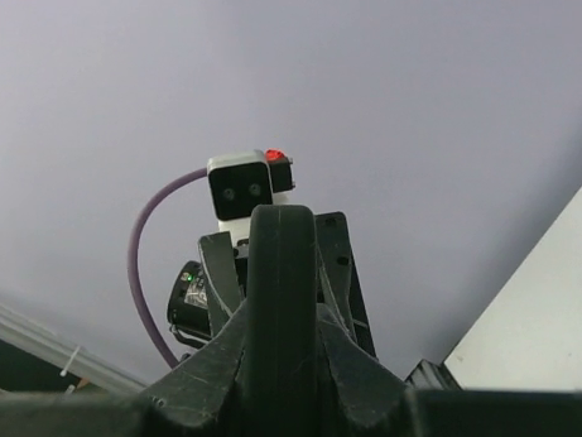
Need depth of the point at x=336, y=120 from the camera. Reply in plain English. The depth is 76.0 cm.
Could you estimate how far the point at x=231, y=329 is from the camera? Reply in plain English. I'd say 11.4 cm.
Find the distance between the point at x=336, y=120 and the point at x=301, y=158. Reply in plain English. Roughly 7.8 cm in a straight line.
What's the straight distance from the point at x=231, y=329 over to the point at x=575, y=129? Reply in plain English. About 83.9 cm.
Determine whether the point at x=447, y=20 is located at a distance greater than 160 cm from the camera. (yes/no) No
